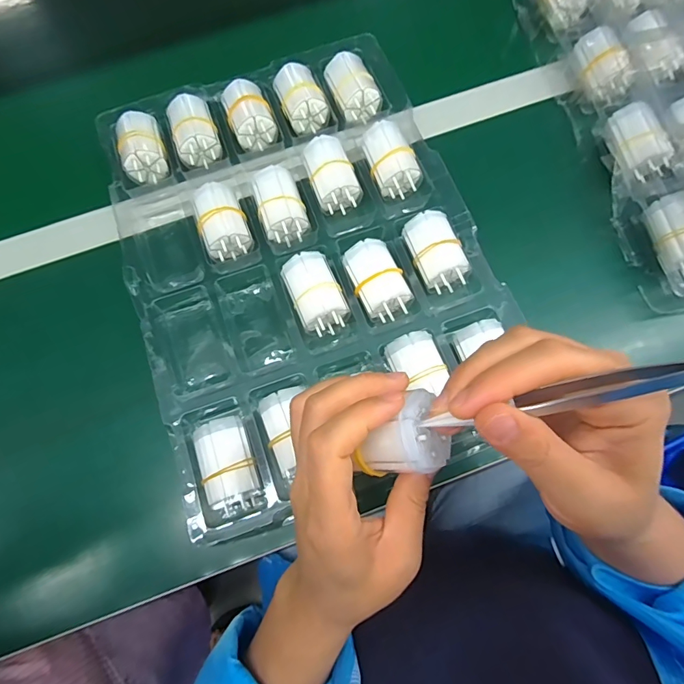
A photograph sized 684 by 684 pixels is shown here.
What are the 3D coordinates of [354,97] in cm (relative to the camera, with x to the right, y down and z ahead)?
(1.0, -22.0, 38.3)

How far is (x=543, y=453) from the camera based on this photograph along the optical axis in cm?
16.1

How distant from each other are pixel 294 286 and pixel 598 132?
31.3cm

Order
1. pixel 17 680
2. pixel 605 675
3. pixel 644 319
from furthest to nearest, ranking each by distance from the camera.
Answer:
pixel 644 319 → pixel 17 680 → pixel 605 675

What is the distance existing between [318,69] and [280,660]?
0.477 metres

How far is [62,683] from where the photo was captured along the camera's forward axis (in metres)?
0.268

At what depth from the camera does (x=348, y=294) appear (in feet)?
1.096

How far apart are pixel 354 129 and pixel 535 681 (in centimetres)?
42.6

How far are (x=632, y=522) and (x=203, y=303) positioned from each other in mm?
320

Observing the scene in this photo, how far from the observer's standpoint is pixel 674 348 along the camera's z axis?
0.343 meters

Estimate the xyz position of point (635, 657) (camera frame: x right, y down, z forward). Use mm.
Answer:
(135, 145, 193)

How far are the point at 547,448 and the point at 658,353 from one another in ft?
0.841

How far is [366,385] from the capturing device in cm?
20.2

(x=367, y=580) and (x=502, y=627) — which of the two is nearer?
(x=367, y=580)

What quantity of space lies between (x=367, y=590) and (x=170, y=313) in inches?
10.29

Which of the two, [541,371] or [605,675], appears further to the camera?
[605,675]

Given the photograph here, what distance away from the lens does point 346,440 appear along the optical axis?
175 millimetres

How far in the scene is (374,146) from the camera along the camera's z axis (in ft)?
1.214

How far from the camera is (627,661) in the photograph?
0.190 m

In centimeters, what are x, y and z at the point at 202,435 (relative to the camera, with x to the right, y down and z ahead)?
(-9.7, 6.5, 28.8)

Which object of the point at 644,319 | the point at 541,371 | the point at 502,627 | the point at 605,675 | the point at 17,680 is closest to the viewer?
the point at 541,371

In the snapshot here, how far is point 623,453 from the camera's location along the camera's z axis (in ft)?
0.541

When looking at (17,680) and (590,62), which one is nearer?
(17,680)
